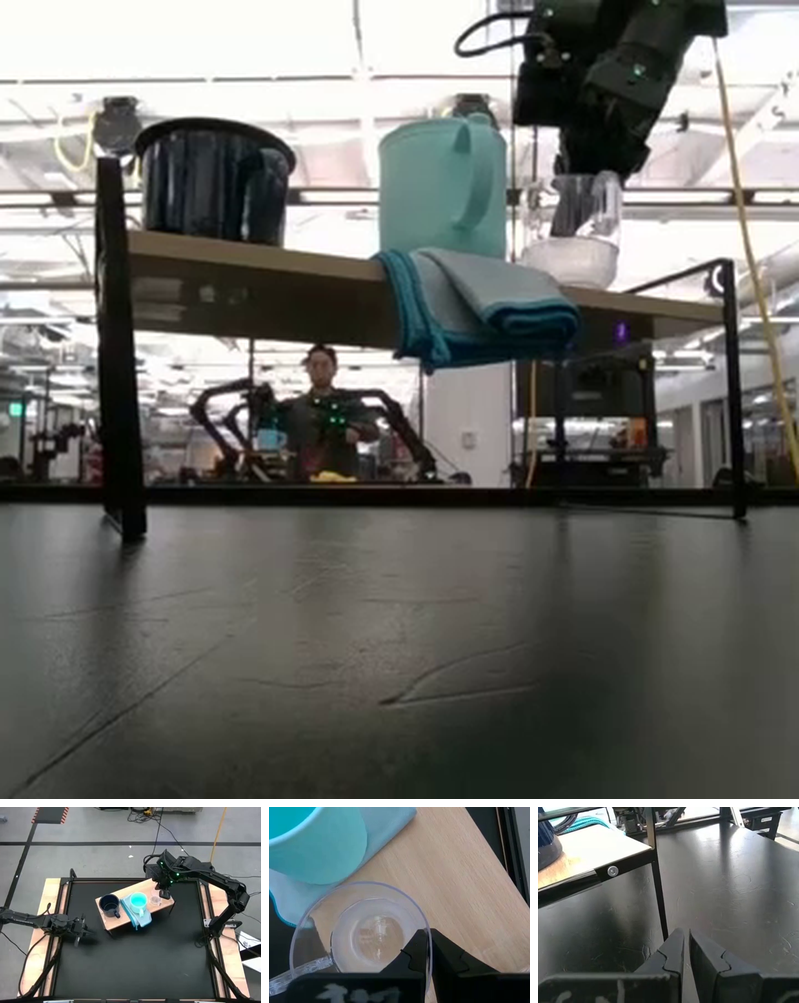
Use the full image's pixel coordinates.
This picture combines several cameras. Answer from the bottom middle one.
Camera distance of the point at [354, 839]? 13.6 cm
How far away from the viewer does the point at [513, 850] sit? 30.7 cm
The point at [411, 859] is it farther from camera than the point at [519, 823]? no
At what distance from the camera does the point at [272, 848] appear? 8.6 cm
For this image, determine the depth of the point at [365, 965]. 15.8 cm
